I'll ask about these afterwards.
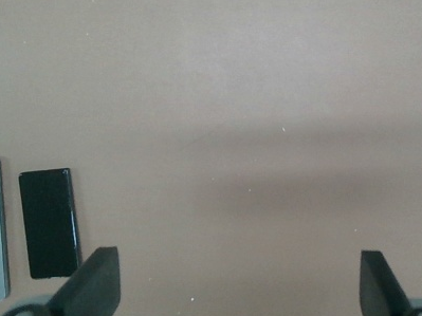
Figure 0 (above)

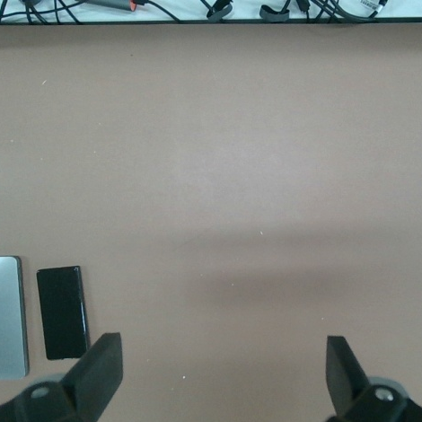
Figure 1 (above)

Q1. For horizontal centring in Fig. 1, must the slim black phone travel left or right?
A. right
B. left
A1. A

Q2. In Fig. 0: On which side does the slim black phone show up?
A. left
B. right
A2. A

